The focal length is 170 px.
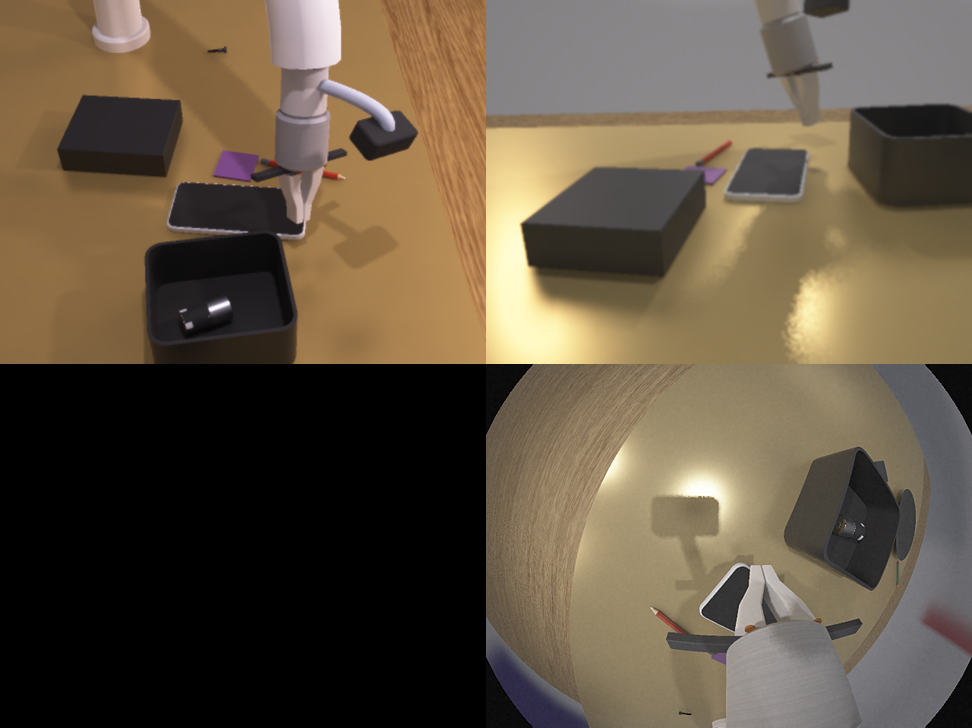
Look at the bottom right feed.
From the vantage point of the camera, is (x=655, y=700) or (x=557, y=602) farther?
(x=557, y=602)

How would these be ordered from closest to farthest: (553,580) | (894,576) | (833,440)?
(833,440) < (894,576) < (553,580)

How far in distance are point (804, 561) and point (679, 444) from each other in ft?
0.641

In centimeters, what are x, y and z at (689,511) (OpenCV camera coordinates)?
(-3.8, -3.3, 15.5)

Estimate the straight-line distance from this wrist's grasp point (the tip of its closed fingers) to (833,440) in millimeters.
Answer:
210

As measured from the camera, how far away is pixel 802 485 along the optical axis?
0.172 m

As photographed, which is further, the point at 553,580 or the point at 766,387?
the point at 553,580

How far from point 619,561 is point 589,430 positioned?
1.404 m

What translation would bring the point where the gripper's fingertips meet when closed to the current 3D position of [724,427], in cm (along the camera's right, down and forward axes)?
(-3.1, -14.6, 0.4)

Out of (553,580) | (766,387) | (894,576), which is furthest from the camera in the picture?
(553,580)

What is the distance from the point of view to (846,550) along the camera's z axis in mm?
205

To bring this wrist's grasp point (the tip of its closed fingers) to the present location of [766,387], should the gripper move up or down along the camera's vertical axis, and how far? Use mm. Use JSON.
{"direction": "up", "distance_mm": 220}

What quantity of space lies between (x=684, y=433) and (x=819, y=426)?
17.3cm

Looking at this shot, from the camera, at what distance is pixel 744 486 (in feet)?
0.524

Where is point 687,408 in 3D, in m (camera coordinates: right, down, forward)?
(-0.043, -0.143, 0.128)

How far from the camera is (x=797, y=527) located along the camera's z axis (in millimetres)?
156

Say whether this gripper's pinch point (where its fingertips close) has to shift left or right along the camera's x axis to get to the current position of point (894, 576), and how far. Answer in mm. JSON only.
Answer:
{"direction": "right", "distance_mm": 410}

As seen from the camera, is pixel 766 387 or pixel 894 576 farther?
pixel 894 576

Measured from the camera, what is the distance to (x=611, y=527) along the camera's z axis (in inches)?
5.55

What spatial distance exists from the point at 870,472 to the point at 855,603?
0.811 ft

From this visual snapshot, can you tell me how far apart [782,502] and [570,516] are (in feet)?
4.674

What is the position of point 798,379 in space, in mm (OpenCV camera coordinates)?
(98, -235, 136)

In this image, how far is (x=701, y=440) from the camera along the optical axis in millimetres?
140

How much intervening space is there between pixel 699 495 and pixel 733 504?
34mm

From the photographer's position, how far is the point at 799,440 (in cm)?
15.8

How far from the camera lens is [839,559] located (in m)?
0.205

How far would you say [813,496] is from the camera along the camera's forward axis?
147 millimetres
